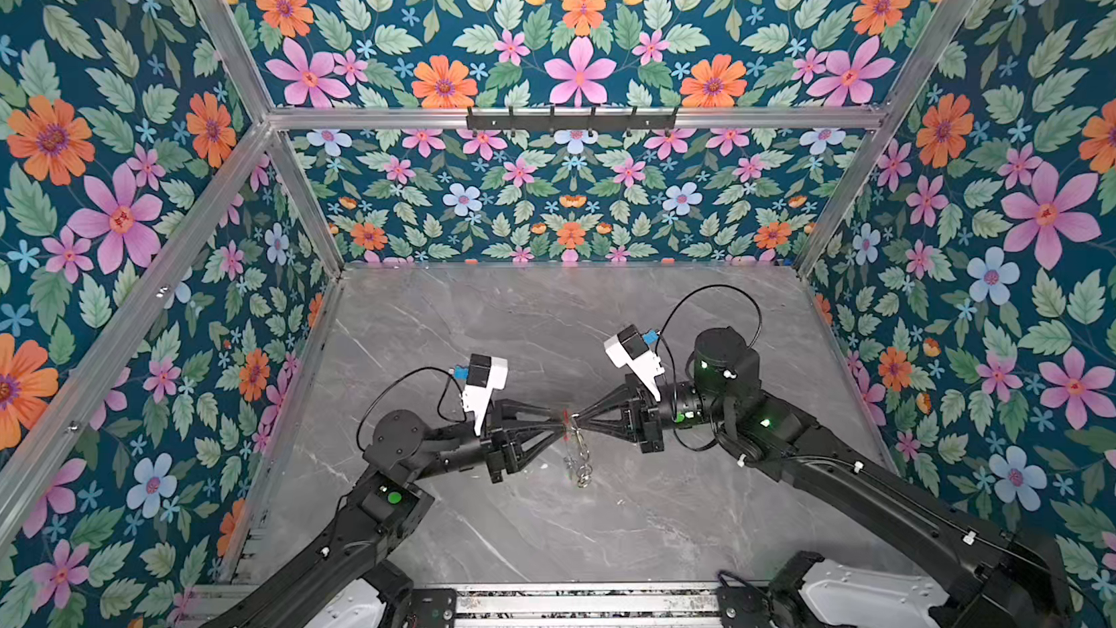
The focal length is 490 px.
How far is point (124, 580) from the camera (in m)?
0.66
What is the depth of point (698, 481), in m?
0.89
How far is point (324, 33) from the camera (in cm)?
83.8
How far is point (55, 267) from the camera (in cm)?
57.1
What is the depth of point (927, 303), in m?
0.88
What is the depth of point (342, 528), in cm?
53.8
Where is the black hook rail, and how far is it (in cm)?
(633, 121), 93.8 cm
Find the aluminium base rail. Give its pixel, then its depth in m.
(535, 614), 0.768 m
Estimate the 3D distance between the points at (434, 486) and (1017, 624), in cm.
76.6
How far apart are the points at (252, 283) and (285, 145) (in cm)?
28.9
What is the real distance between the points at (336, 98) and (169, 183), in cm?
33.7
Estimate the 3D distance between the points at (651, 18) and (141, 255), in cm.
86.3
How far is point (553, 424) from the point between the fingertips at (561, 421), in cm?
2.3
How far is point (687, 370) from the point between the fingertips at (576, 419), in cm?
15.5
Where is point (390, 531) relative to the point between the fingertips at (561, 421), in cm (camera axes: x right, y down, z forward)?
-19.8, 11.1, -6.7
